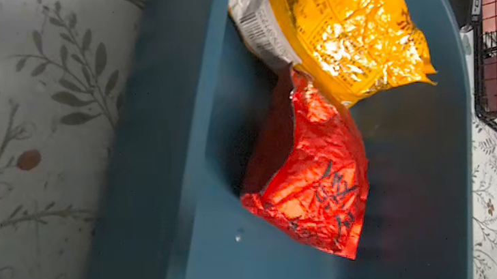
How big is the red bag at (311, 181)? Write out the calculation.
True size ≈ 5.5 cm
Edges: (292, 237), (339, 104)
Apparent size = √((339 - 292)² + (237 - 104)²) = 141 px
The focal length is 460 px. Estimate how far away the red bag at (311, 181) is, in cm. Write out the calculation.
Depth = focal length × true size / apparent size = 460 × 5.5 / 141 = 17.9 cm
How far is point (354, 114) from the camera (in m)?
0.234
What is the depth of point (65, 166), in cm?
15.3
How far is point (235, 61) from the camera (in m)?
0.202
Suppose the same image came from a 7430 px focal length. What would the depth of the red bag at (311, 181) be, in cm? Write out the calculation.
Depth = focal length × true size / apparent size = 7430 × 5.5 / 141 = 289.8 cm
